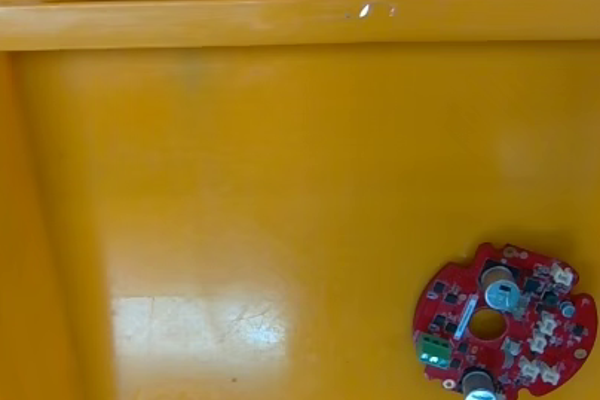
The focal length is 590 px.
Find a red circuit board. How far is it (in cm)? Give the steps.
Location: (547, 335)
Endpoints: (419, 301), (594, 346)
Size in the image = sqrt((594 - 419)^2 + (346 - 301)^2) = 181 px
True size ≈ 9.1 cm
Distance from the camera = focal length * true size / size in the image = 590 * 9.1 / 181 = 29.7 cm
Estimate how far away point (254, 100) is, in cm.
26.2
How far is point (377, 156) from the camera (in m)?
0.273
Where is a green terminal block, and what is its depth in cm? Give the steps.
Location: (431, 351)
Endpoints: (417, 345), (450, 356)
Size in the image = sqrt((450 - 417)^2 + (356 - 345)^2) = 35 px
True size ≈ 1.8 cm
Distance from the camera = focal length * true size / size in the image = 590 * 1.8 / 35 = 30.3 cm
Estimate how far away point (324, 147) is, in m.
0.271
